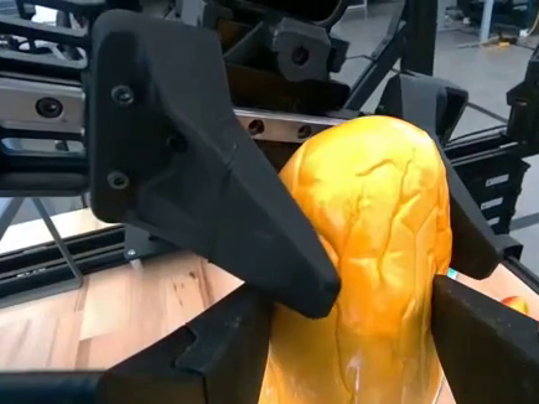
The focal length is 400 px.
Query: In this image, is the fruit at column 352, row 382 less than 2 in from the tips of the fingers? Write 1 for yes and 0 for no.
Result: 1
